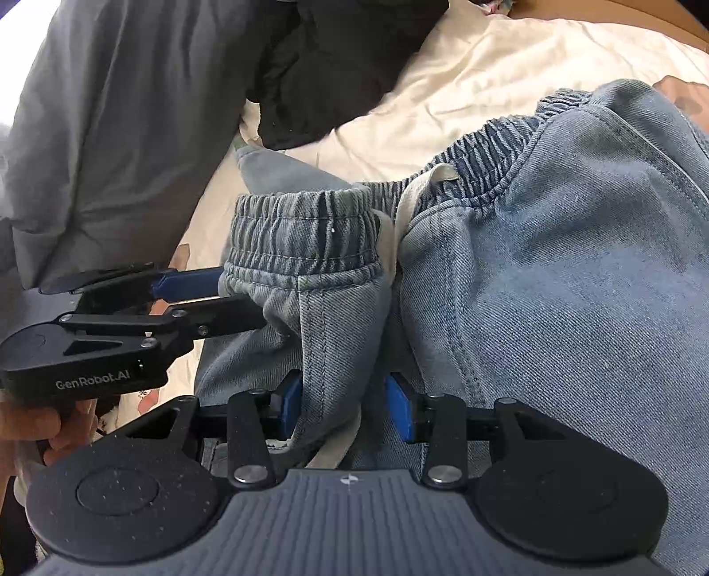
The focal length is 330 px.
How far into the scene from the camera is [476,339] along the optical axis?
140mm

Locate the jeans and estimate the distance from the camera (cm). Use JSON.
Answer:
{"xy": [554, 274], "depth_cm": 12.7}

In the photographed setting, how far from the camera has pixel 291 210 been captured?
0.115 m

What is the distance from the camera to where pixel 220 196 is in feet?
1.374

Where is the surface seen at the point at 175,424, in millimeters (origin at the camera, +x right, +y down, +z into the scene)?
(-42, 31, 72)

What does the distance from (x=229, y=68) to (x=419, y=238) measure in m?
0.414

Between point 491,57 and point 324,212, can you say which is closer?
point 324,212

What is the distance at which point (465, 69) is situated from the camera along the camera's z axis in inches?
8.39

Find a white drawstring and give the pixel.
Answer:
[390,240]

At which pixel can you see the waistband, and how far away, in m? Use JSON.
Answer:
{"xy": [306, 235], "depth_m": 0.115}

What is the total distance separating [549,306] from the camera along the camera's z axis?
0.122 m

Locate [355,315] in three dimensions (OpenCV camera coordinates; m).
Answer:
(0.006, 0.005, 0.126)

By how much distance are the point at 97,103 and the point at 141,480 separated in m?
0.522

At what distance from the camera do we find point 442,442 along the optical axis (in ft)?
0.226

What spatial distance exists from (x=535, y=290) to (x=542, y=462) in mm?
98

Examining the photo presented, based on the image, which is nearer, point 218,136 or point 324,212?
point 324,212

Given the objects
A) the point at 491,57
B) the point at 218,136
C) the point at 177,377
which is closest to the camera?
the point at 491,57

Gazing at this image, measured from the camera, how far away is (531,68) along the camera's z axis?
6.93 inches

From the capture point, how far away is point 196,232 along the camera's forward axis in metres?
0.421

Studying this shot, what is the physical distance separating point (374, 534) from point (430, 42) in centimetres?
37.6
